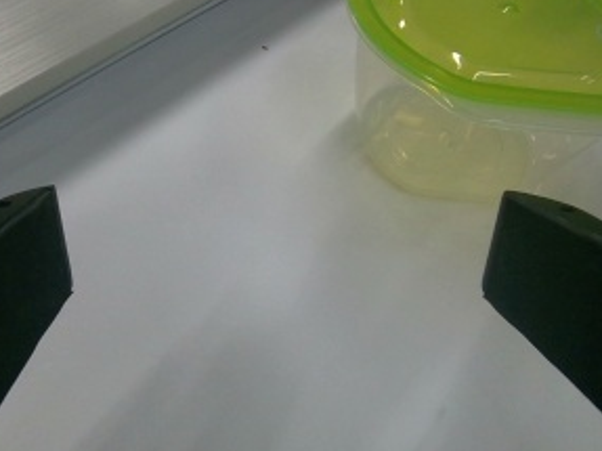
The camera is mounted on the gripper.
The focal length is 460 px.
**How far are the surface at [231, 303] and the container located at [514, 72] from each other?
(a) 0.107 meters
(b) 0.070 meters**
a

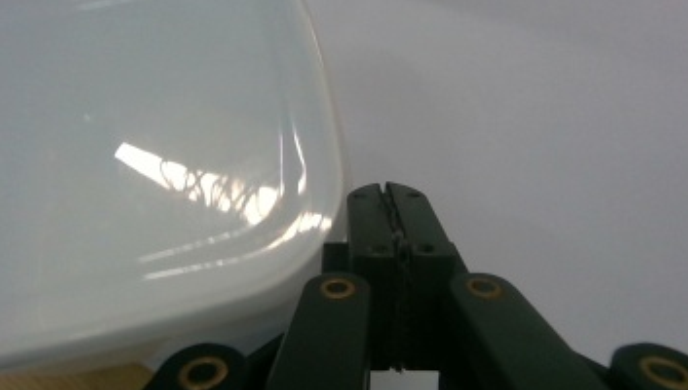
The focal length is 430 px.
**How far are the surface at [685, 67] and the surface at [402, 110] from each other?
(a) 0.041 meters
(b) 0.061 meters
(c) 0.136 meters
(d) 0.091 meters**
c

